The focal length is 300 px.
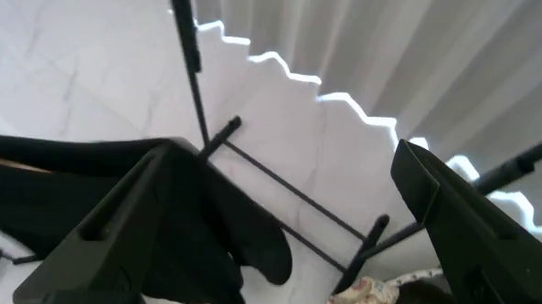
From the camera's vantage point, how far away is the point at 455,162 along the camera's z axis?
4.244ft

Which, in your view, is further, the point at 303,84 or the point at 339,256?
the point at 303,84

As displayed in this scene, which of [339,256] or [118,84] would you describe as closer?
[339,256]

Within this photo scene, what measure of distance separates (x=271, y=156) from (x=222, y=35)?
747 millimetres

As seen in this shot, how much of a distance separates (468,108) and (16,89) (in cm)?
187.9

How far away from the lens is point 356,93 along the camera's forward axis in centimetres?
140.2

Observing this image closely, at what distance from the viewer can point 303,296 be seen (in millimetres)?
998

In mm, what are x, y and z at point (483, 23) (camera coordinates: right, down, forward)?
(630, -381, 892)

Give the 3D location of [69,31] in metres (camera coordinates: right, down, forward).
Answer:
(-1.029, -0.617, 1.476)

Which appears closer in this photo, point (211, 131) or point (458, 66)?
point (458, 66)

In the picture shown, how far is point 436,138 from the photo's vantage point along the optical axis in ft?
4.274

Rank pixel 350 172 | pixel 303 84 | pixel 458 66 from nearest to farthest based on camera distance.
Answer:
pixel 458 66 → pixel 350 172 → pixel 303 84

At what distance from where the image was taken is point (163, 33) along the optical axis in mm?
1526

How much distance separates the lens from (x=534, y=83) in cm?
92.3

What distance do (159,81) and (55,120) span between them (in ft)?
1.538

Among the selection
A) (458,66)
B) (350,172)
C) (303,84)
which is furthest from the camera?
(303,84)

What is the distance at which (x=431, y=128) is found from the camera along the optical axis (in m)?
1.283

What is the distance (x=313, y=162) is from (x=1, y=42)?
5.271 ft

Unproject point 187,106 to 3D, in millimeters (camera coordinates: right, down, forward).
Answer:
(-377, -205, 1328)

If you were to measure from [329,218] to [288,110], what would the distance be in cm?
51.9

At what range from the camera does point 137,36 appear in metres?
1.500

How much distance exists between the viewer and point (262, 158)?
1.239 m

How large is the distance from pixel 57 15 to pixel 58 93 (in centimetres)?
53.5
